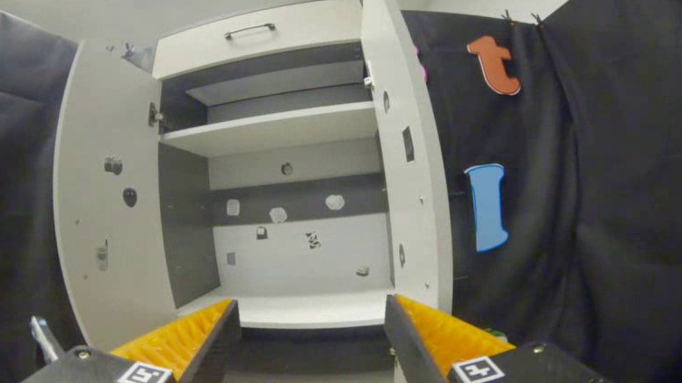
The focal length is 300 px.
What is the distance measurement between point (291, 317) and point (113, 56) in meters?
0.697

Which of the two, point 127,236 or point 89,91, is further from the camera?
point 127,236

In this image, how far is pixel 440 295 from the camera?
0.834ft

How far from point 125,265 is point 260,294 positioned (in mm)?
425

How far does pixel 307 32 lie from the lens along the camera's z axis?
528 millimetres

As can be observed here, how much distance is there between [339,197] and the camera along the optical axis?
801 millimetres

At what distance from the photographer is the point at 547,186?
0.873 metres

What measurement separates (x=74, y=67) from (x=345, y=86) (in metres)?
0.681

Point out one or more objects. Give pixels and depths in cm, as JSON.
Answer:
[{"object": "cabinet", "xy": [271, 122], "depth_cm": 55.3}]

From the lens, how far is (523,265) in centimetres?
90.1

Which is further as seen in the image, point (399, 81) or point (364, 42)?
point (364, 42)

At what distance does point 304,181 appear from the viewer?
0.806 m

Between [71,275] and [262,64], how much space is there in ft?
1.953

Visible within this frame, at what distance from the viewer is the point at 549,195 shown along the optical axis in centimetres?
87.5

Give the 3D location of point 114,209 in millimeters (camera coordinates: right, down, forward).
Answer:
(-373, 38, 374)

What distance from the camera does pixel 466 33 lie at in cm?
88.0

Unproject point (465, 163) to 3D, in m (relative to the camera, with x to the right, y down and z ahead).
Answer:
(0.410, -0.102, 0.886)

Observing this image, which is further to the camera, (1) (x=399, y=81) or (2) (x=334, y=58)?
(2) (x=334, y=58)
